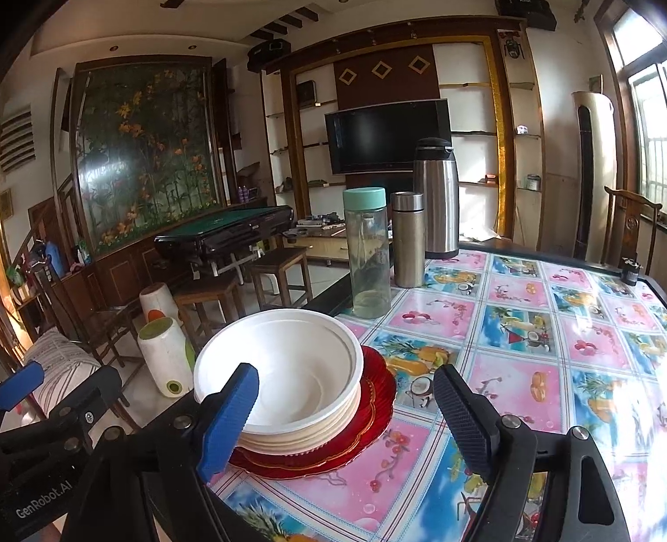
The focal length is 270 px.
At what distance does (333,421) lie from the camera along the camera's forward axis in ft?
0.603

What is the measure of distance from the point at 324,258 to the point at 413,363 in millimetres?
2516

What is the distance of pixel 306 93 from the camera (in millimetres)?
2639

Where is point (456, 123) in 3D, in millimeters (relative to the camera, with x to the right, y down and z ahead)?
(1095, -1376, 2026)

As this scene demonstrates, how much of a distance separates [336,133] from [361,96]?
0.487 metres

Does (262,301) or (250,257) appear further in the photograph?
(250,257)

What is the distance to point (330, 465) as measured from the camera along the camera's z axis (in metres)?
0.172

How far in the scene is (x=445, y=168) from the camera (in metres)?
0.593

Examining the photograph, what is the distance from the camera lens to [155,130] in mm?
2280

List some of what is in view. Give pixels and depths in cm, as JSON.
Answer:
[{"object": "red plates", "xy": [376, 409], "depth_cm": 23.1}, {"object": "white bowls", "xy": [292, 378], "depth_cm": 25.8}]

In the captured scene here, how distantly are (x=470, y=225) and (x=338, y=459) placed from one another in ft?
8.399

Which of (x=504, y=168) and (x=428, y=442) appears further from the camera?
(x=504, y=168)

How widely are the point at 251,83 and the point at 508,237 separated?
366.0 cm

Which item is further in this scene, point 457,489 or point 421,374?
point 421,374

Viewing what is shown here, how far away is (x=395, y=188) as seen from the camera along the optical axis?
2579 millimetres

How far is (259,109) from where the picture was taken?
10.001ft

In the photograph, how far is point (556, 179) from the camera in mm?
1676

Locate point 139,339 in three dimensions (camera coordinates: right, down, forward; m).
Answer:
(-1.058, 0.343, 1.162)
